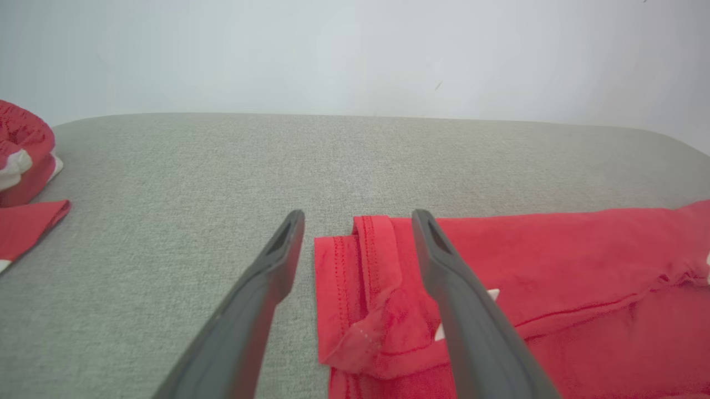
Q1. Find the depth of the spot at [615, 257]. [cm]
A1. 17.6

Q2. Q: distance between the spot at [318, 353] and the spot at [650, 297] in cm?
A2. 21.5

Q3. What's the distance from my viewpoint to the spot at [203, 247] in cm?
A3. 17.2

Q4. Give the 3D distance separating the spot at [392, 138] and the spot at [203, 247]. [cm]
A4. 22.3

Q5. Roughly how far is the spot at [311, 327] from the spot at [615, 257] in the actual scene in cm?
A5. 20.9

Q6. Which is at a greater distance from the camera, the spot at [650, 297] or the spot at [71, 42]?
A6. spot at [71, 42]

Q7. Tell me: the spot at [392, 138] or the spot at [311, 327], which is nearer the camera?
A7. spot at [311, 327]

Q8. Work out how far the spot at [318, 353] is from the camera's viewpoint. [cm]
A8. 13.3

